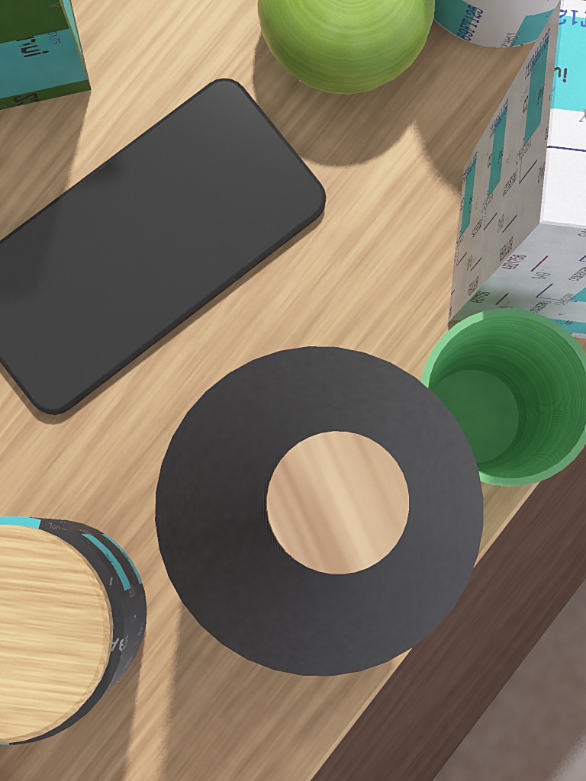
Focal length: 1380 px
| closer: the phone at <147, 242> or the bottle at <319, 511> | The bottle |
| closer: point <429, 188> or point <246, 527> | Point <246, 527> |
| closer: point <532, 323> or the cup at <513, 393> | Point <532, 323> |
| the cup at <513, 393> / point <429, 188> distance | 0.099m |
